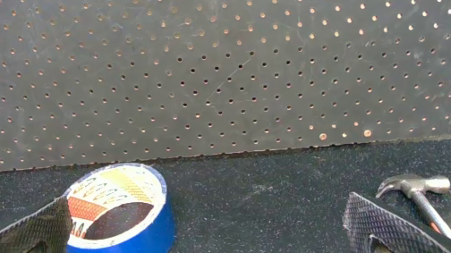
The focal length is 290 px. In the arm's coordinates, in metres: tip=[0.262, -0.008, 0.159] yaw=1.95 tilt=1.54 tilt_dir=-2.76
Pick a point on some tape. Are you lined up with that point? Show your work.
Tape: at (121, 212)
Where the gripper would land if lowered straight down: below the image
Error right in the image ~ -0.102 m
Error up in the image ~ 0.126 m
Image right, in the arm's axes = (cos(yaw), sin(yaw)) = (cos(1.95), sin(1.95)) = (-0.370, 0.929)
Image up, in the arm's axes = (-sin(yaw), cos(yaw)) = (-0.929, -0.370)
Move = error right * image right + error up * image up = -0.102 * (-0.370, 0.929) + 0.126 * (-0.929, -0.370) = (-0.079, -0.141) m
New position = tip + move = (0.262, -0.008) + (-0.079, -0.141) = (0.183, -0.149) m
Length of the move = sqrt((-0.079)**2 + (-0.141)**2) = 0.162 m
Lined up (within 0.02 m)? 0.162 >= 0.02, so no
